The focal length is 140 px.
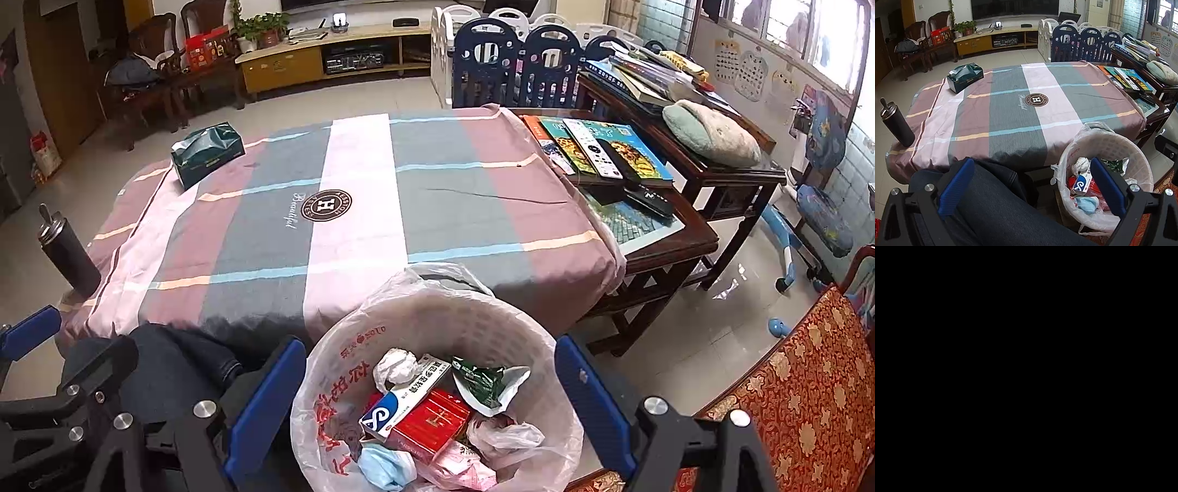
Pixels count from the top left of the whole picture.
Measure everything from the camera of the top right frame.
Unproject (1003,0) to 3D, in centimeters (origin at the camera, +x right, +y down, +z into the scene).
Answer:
(-43.6, -220.6, 183.3)

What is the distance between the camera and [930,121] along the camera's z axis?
44.0 cm

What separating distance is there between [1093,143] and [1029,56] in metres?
2.05

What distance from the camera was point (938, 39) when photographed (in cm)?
175.9

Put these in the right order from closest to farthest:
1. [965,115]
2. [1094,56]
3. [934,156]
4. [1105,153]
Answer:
[934,156], [1105,153], [965,115], [1094,56]

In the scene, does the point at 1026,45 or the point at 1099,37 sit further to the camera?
the point at 1026,45

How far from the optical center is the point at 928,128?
42.1cm

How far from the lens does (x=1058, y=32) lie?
142.3cm

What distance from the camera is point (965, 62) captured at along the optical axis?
2071mm

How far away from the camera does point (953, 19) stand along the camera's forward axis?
1.88 metres

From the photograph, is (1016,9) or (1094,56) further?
(1016,9)

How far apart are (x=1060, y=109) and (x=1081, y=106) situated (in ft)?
0.28

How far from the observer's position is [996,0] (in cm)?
181.5

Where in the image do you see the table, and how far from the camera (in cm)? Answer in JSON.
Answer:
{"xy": [1014, 113], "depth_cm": 46.2}

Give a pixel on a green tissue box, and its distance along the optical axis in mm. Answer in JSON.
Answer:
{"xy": [965, 77], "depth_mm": 555}

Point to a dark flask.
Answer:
(897, 123)

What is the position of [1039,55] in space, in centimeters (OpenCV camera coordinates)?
(21.2, -108.6, 210.3)

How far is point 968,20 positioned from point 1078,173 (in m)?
2.91

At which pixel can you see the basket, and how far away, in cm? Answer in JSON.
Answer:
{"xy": [1139, 161], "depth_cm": 31.3}

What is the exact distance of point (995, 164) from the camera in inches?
13.03

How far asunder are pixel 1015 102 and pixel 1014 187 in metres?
0.29
